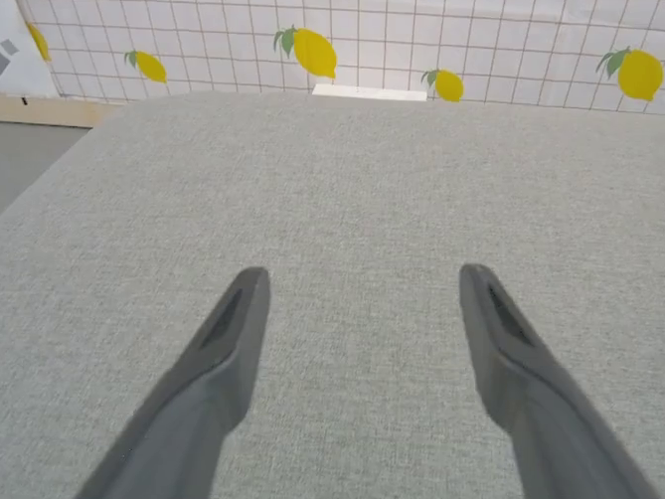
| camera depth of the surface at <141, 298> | 25.8 cm. |
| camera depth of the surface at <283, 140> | 36.9 cm. |
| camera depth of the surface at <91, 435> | 20.5 cm. |
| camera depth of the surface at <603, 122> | 38.8 cm. |
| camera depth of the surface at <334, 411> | 20.5 cm. |
